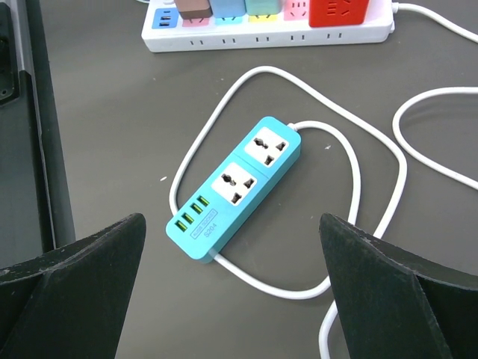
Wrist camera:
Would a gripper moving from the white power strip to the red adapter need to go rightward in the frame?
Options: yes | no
yes
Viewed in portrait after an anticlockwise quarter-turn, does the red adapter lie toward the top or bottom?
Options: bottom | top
top
